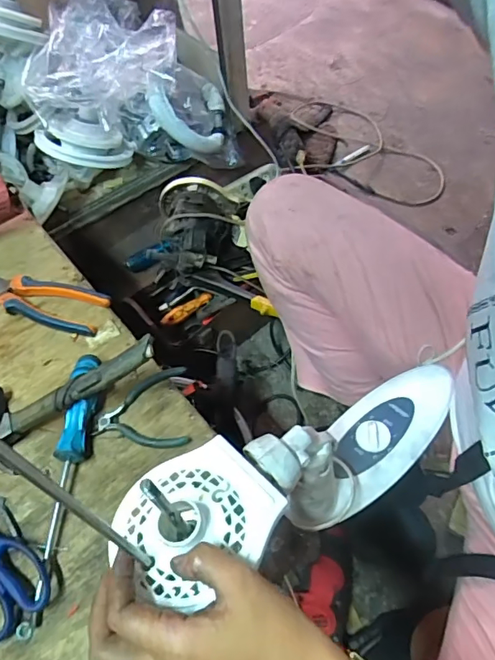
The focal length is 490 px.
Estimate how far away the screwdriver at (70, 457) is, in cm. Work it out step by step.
Opposite edges: (93, 354), (34, 627)
Physical size across the view ≈ 26.9 cm
Size in the image = √((93 - 34)² + (627 - 354)²) = 279 px
Distance = focal length · physical size / size in the image = 490 · 26.9 / 279 = 47.2 cm
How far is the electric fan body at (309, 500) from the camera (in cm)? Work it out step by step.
Opposite edges: (138, 570), (453, 385)
Physical size across the view ≈ 32.9 cm
Size in the image = √((453 - 138)² + (570 - 385)²) = 365 px
Distance = focal length · physical size / size in the image = 490 · 32.9 / 365 = 44.2 cm
